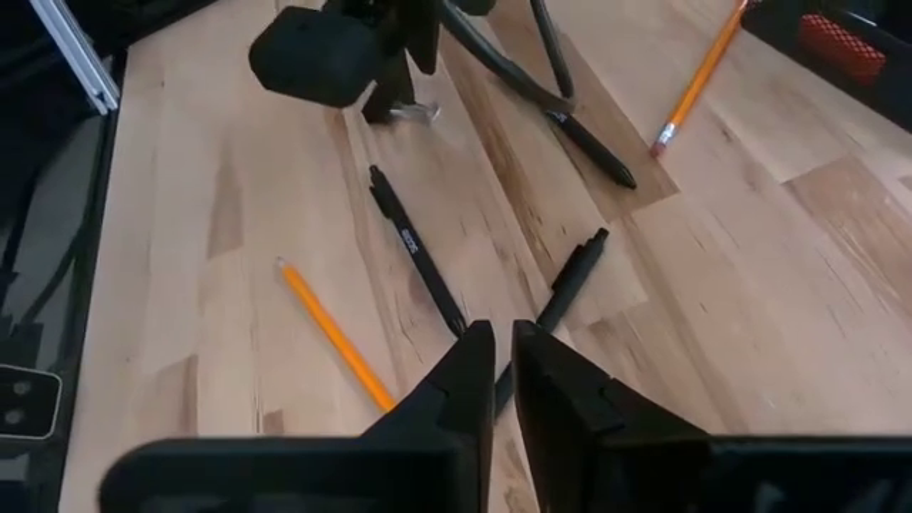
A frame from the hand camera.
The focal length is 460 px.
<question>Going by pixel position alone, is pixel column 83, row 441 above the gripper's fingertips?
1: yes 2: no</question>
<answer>2: no</answer>
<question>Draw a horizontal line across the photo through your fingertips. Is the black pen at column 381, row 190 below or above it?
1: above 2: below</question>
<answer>1: above</answer>
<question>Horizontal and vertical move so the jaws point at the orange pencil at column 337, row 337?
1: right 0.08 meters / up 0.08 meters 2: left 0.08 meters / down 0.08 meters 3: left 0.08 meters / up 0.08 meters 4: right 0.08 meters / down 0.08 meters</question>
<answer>2: left 0.08 meters / down 0.08 meters</answer>
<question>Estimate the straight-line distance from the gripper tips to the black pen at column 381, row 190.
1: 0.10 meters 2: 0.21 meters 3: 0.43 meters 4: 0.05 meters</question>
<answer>2: 0.21 meters</answer>
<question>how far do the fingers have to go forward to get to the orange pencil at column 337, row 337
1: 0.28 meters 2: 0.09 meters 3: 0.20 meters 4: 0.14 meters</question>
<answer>4: 0.14 meters</answer>
